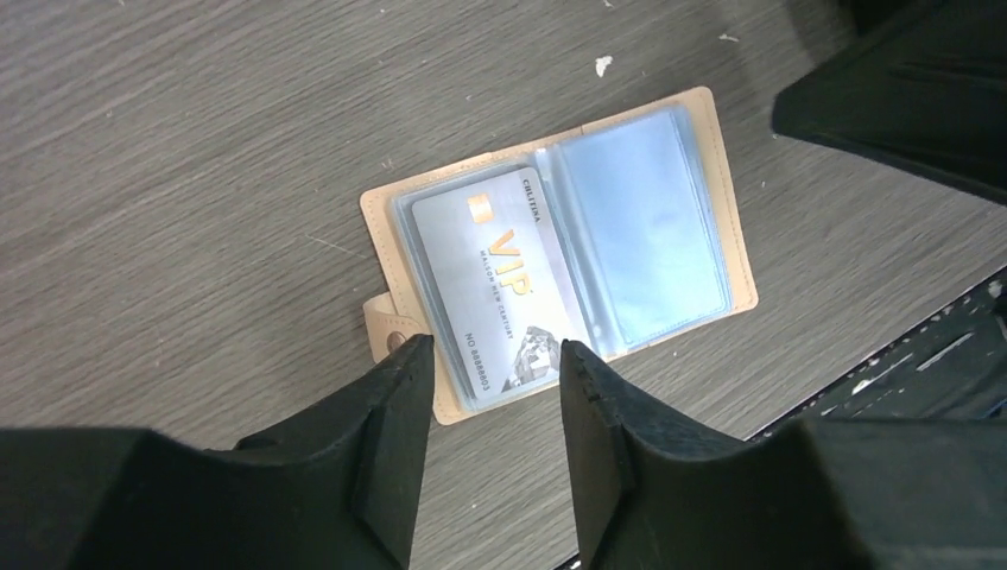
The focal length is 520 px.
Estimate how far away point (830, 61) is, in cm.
14.4
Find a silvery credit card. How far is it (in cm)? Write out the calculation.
Position in the image: (483, 222)
Edge pixels: (472, 184), (534, 384)
Size in the image = sqrt((534 - 472)^2 + (384 - 184)^2) = 209 px
Actual size: about 9.0 cm
Distance from the camera = focal length * actual size / size in the image = 520 * 9.0 / 209 = 22.4 cm
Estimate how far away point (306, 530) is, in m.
0.06
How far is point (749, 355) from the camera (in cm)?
24.9
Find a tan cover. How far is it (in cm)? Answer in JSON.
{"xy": [393, 311], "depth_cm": 21.6}
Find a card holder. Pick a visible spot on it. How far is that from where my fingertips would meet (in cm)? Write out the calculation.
Where the fingertips would meet: pixel (494, 350), depth: about 14.9 cm
Card holder: pixel (627, 177), depth: about 23.1 cm
Ahead = object depth - fingertip depth = 23.1 - 14.9 = 8.2 cm
Right of the fingertips: about 5.8 cm
Down from the fingertips: about -6.8 cm
Straight-line distance = sqrt(ahead^2 + right^2 + down^2) = sqrt(8.2^2 + 5.8^2 + (-6.8)^2) = 12.1 cm
